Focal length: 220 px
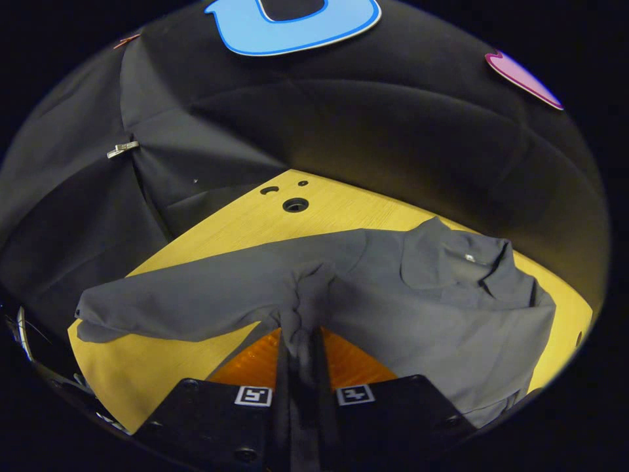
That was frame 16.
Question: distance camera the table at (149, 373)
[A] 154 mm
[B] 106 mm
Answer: A

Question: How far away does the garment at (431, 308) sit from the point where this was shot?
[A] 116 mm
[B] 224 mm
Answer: B

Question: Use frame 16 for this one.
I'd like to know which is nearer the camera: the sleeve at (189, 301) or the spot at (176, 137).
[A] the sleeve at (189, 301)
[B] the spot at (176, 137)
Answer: A

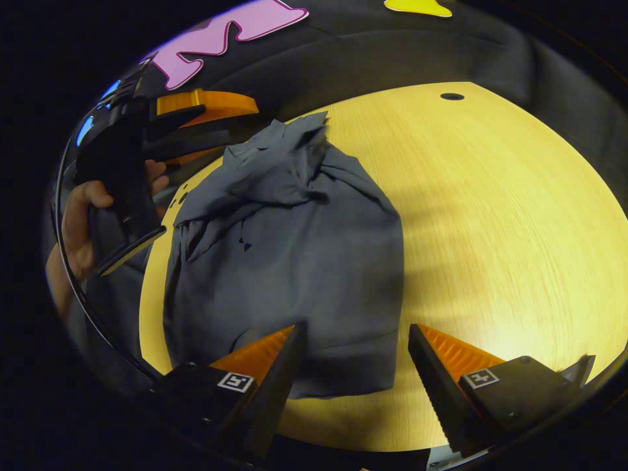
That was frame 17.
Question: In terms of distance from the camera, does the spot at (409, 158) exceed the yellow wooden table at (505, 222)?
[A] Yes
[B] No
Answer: A

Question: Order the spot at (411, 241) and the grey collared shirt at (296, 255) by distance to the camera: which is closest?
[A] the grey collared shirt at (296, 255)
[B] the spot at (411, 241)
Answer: B

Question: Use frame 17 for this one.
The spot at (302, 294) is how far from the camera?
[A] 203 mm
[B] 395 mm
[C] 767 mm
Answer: A

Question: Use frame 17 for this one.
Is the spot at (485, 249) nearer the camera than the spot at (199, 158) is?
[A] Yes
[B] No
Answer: A

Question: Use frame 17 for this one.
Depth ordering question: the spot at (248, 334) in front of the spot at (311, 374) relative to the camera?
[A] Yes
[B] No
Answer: B

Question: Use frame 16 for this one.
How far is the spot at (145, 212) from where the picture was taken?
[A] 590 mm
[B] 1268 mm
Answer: A

